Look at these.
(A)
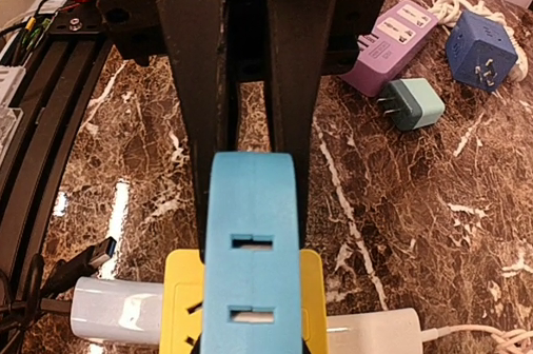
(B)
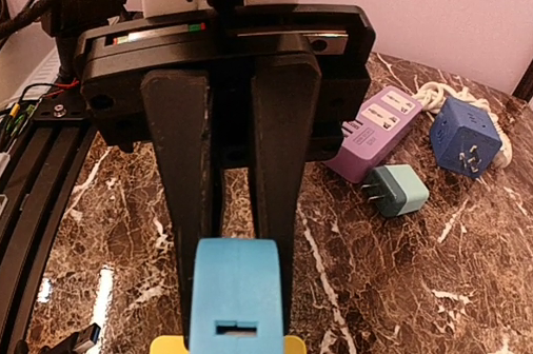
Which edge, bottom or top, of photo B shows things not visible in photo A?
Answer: Top
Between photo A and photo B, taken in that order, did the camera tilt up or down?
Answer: Up
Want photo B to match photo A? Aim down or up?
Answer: Down
